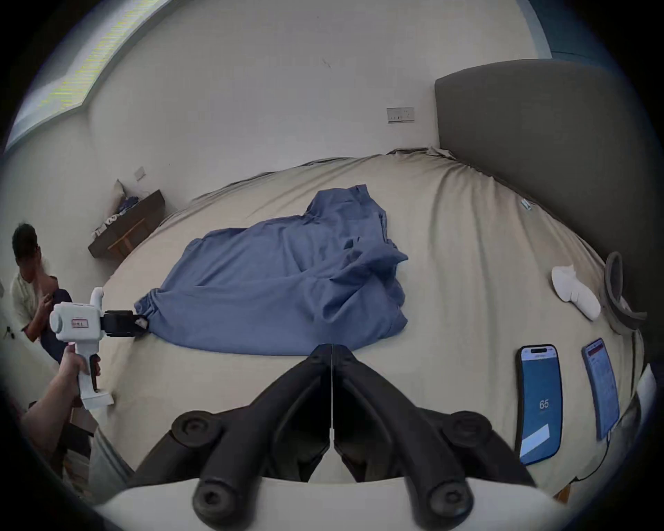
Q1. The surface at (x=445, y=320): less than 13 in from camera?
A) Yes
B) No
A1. A

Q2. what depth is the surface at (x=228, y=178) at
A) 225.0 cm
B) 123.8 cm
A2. B

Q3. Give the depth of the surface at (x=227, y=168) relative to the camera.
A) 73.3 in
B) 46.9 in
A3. B

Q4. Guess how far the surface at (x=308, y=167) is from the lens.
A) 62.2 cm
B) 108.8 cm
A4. B

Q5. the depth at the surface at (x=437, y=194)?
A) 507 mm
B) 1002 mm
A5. A

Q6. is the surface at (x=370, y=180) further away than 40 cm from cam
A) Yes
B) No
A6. A

